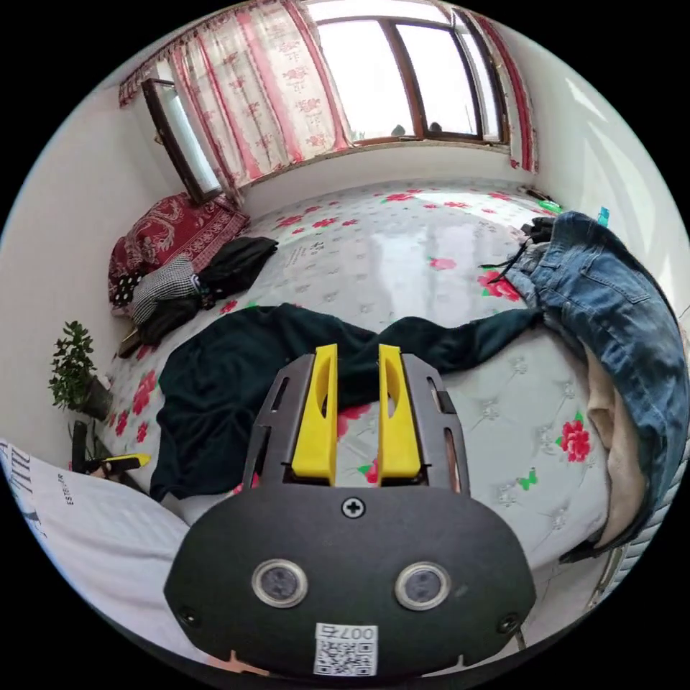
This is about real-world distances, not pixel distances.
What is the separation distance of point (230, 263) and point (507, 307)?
1087 mm

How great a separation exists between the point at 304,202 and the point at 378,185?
71.9 centimetres

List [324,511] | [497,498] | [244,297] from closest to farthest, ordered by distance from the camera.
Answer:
1. [324,511]
2. [497,498]
3. [244,297]

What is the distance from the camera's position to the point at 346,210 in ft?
3.949

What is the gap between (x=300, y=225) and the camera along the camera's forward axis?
1.228 meters

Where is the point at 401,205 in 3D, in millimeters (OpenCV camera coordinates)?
(367, -970, 1091)

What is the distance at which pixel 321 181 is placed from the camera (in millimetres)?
1486

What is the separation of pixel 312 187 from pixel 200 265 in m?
1.243

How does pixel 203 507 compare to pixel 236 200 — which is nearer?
pixel 203 507

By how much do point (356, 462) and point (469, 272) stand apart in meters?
0.653

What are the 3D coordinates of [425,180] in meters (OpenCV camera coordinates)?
(0.789, -1.690, 1.460)

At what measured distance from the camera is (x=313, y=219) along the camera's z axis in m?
1.233

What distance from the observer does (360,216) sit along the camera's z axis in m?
1.069

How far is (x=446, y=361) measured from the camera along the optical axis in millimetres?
375

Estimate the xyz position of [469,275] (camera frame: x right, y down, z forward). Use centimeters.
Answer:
(40.3, -25.1, 55.6)

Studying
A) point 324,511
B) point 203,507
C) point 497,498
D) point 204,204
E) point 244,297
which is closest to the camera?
point 324,511

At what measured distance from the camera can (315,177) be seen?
144.4 cm

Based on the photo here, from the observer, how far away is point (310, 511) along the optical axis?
4.3 cm

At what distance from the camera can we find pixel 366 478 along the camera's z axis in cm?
30.4

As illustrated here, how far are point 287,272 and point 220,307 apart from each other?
0.352 meters

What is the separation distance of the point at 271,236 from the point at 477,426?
157.0 cm

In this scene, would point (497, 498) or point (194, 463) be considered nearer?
point (497, 498)
